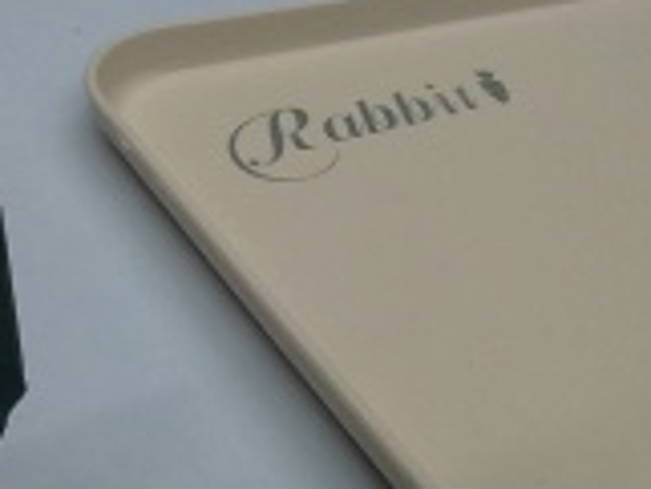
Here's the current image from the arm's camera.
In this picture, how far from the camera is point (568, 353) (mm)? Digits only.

197

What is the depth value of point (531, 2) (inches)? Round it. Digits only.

14

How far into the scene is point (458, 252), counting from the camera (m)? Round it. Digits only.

0.22

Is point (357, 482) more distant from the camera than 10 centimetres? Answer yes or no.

Yes

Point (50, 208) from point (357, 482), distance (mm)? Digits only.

110

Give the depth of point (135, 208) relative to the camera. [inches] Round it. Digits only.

9

